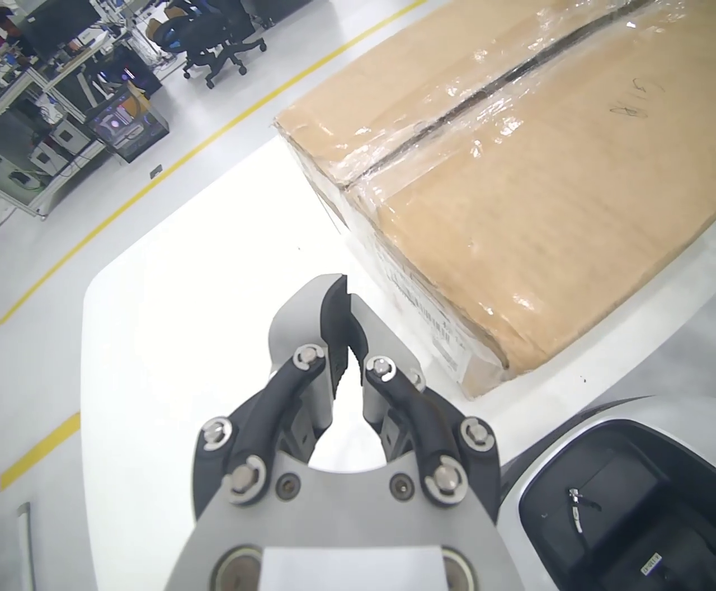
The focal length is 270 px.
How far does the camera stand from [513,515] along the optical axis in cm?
41.9

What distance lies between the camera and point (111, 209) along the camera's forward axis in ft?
6.57

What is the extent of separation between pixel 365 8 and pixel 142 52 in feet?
10.84

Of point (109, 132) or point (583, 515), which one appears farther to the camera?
point (109, 132)

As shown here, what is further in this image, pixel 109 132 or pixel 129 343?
pixel 109 132

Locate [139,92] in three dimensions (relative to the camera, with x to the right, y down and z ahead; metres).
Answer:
(-1.739, -1.707, 2.054)

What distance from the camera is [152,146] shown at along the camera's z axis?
7.321 feet

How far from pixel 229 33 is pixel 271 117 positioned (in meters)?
1.32

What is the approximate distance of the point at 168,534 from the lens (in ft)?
0.86

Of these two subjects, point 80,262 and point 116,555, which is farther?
point 80,262

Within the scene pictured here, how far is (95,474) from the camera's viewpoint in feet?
1.06

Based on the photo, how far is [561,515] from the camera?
425 mm

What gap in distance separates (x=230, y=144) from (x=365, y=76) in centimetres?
202.3

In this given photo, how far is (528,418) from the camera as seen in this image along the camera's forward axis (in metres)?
0.21

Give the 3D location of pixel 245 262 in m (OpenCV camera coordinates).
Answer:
(-0.150, -0.052, 0.388)

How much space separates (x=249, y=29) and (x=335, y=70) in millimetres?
1772

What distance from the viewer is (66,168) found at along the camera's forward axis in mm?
2342

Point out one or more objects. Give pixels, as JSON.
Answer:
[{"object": "box", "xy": [531, 167]}]
